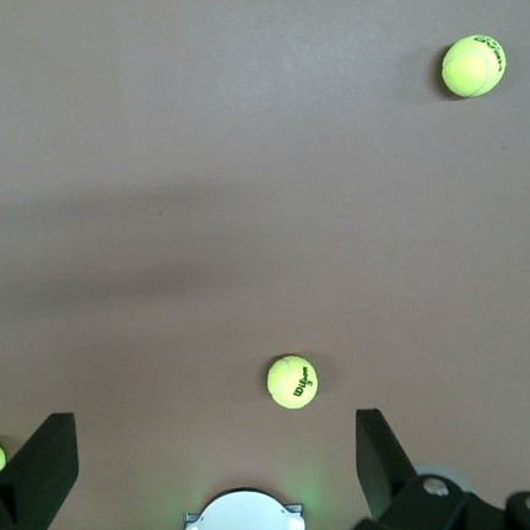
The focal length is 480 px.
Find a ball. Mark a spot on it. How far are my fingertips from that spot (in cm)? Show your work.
Where the fingertips would meet: pixel (217, 417), depth ≈ 16.4 cm
Ball: pixel (475, 61), depth ≈ 52.3 cm
Ahead = object depth - fingertip depth = 52.3 - 16.4 = 35.9 cm
Right of the fingertips ≈ 26.3 cm
Down from the fingertips ≈ -26.3 cm
Total distance = √(ahead² + right² + down²) = √(35.9² + 26.3² + (-26.3)²) = 51.7 cm
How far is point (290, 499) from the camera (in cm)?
74.7
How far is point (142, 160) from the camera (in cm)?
59.6
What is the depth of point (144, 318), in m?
0.656
